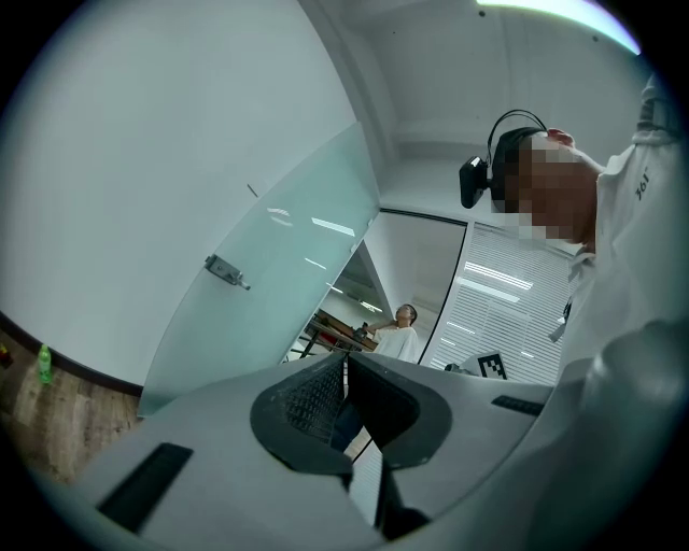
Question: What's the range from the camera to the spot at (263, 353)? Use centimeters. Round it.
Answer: 100 centimeters

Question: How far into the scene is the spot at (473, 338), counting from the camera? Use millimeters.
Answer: 850 millimeters

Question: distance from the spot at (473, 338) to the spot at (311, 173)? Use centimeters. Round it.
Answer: 146 centimeters

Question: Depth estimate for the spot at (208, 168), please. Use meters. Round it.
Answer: 0.49 meters

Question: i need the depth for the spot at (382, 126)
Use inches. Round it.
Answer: 62 inches

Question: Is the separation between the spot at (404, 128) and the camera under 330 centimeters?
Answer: yes

